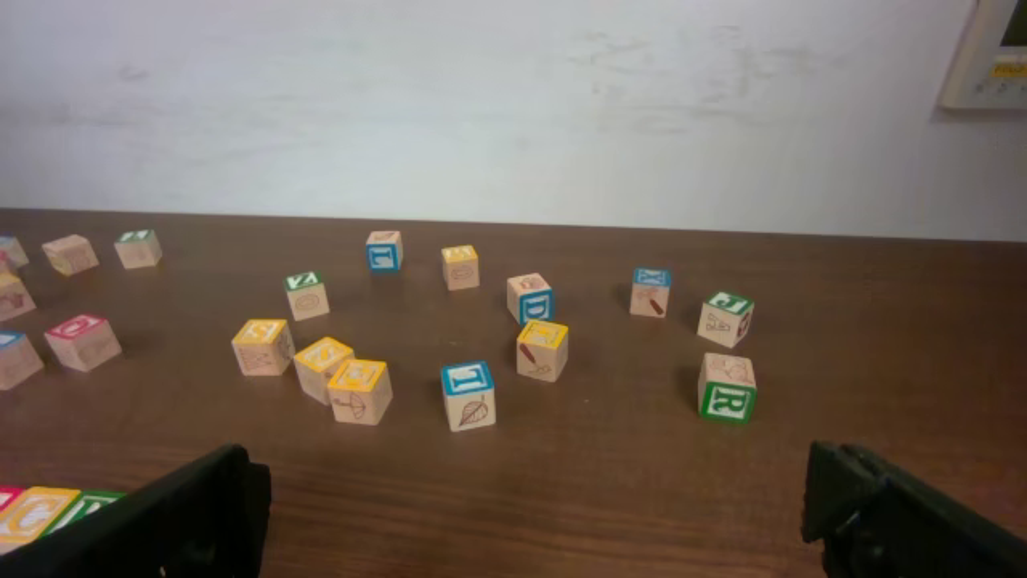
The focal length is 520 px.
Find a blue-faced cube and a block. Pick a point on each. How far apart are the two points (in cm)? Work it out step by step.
Blue-faced cube: pixel (650, 288), depth ≈ 44.0 cm
Block: pixel (358, 386), depth ≈ 33.2 cm
Difference across the image ≈ 22.4 cm
Depth difference = 44.0 - 33.2 = 10.8 cm
Total distance = sqrt(difference across the image^2 + depth difference^2) = sqrt(22.4^2 + 10.8^2) = 24.9 cm
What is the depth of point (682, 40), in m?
0.52
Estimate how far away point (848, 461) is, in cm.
8.1
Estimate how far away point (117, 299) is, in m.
0.49
